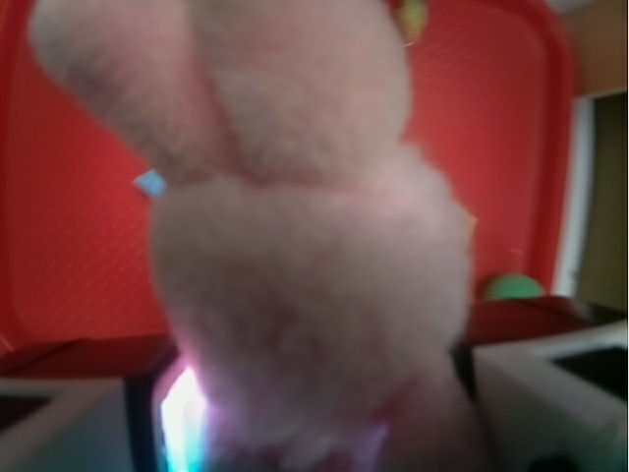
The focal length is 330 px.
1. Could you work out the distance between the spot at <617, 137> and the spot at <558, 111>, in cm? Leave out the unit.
6.1
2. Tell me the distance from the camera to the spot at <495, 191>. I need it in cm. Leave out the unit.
23.1
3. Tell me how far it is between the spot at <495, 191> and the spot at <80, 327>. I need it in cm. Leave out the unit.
30.1
